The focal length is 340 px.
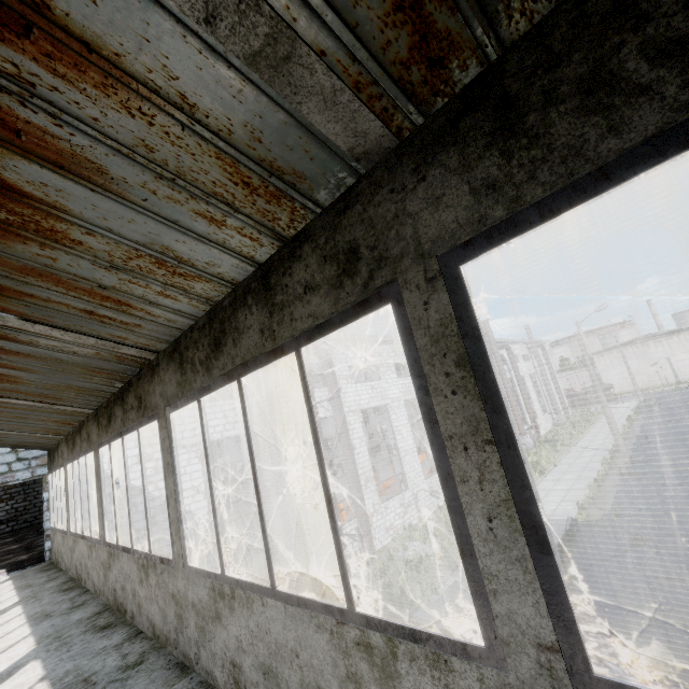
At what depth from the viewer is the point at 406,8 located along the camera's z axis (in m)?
1.13

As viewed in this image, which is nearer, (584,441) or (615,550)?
(615,550)

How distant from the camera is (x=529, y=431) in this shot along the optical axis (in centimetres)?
3641

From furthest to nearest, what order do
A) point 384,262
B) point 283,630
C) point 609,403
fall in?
point 609,403
point 283,630
point 384,262

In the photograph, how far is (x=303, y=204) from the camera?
73.1 inches

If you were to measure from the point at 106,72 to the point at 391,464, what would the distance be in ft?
85.5

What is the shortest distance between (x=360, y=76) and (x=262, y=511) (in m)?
2.43

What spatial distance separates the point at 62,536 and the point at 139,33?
34.5ft

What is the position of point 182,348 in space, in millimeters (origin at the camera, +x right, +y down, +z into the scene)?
(-1500, 35, 3189)

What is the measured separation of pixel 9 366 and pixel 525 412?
41567 mm

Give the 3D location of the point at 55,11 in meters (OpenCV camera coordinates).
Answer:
(-0.94, -1.09, 1.12)

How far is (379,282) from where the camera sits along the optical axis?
1.61 metres

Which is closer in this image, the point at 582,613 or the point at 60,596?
the point at 60,596

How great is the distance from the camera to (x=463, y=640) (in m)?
1.35

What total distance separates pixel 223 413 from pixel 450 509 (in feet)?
45.2

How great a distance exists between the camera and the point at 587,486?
18391 mm

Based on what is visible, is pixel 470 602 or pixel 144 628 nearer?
pixel 144 628

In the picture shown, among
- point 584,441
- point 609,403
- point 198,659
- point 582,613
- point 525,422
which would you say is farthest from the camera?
point 609,403

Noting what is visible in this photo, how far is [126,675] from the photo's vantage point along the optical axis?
3195 millimetres

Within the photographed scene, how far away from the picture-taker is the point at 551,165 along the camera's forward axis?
112 centimetres

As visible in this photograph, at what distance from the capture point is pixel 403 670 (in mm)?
1521

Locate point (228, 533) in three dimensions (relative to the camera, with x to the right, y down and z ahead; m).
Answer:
(-8.75, 14.29, 26.05)

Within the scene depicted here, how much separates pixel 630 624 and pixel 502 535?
38.7 feet
